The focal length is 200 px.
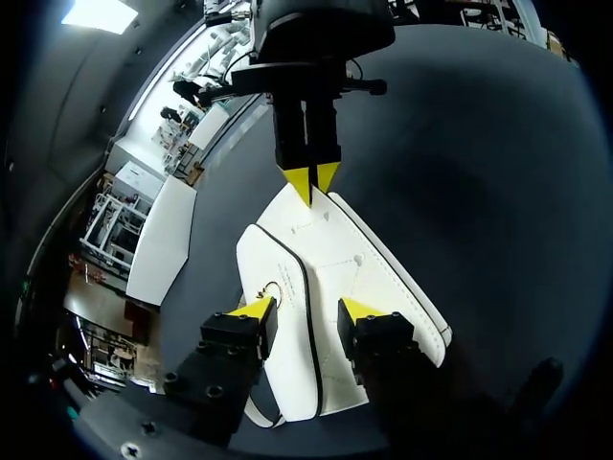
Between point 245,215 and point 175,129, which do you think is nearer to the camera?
point 245,215

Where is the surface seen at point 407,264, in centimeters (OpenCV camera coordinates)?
(8.5, 3.0, 15.4)

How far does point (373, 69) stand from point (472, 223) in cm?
38.8

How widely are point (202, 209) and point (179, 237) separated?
11.8cm

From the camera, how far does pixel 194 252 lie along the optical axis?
473 millimetres

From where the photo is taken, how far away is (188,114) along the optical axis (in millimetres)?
3860

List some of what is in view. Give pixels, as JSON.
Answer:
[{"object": "bag", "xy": [335, 278]}]

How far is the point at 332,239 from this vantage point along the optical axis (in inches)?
5.95

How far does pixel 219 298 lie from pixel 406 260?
0.293m

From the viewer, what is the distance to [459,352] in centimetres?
9.4

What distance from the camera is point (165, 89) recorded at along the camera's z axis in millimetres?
3208

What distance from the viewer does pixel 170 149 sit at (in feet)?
14.054

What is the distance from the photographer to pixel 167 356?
1.270ft

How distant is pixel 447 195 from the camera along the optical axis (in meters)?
0.150

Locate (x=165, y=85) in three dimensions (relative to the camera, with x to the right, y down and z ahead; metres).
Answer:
(-3.497, -3.544, 3.143)

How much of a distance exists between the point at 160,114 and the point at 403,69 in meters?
5.516

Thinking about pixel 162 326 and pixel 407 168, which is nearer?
pixel 407 168

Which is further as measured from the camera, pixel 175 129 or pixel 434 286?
pixel 175 129
